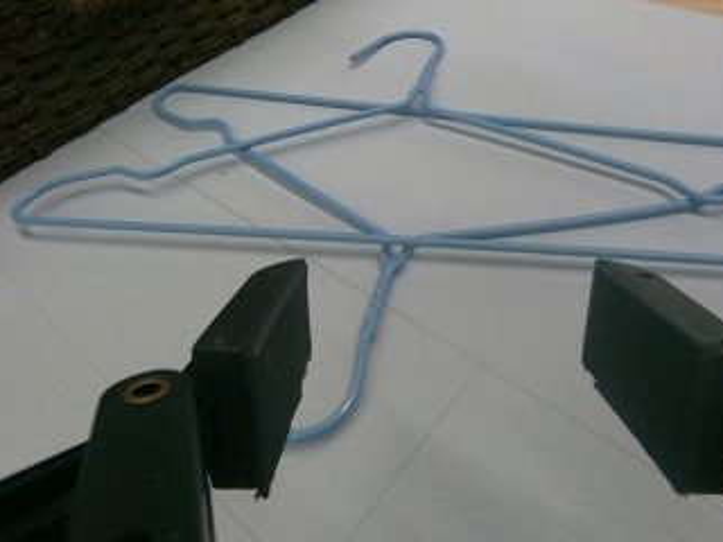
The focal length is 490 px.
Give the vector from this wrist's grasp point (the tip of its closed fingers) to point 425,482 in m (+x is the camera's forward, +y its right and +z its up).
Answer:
(0.046, 0.002, -0.062)

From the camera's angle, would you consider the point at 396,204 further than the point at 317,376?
Yes

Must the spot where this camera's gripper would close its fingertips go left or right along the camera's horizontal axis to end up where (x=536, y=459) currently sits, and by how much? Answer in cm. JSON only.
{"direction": "right", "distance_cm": 3.8}

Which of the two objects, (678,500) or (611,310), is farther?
(678,500)

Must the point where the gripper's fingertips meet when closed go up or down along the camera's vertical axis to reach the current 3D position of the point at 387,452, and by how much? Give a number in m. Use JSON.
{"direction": "down", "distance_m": 0.055}

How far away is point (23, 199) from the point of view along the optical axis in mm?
281

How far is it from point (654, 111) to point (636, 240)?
96 mm

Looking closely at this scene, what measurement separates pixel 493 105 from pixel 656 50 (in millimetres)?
111

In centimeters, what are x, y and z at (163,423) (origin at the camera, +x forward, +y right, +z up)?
(6.3, -2.4, -1.9)

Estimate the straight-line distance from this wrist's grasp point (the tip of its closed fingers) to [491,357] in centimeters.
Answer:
8.0

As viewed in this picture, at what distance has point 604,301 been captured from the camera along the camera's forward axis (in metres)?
0.09

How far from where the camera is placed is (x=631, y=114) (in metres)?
0.25

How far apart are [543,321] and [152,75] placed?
0.30 meters

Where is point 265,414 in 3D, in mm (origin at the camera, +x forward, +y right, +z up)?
(74, -14, -21)

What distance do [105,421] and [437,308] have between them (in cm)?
14.9

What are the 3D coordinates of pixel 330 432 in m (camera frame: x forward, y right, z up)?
(0.174, -0.010, -0.057)

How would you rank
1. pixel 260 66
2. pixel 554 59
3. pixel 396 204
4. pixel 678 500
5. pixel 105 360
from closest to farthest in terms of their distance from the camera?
1. pixel 678 500
2. pixel 105 360
3. pixel 396 204
4. pixel 554 59
5. pixel 260 66

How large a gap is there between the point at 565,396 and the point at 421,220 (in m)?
0.10

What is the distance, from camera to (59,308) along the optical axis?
0.23 m

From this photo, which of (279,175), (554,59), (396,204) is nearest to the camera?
(396,204)

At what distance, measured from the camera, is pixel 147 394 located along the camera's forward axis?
69 mm

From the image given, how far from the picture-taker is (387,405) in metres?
0.18

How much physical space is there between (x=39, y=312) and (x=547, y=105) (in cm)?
27.6

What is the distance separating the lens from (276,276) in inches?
3.69

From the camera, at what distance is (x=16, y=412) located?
202 millimetres

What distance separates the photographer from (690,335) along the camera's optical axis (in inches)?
2.67

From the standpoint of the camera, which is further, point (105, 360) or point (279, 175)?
point (279, 175)
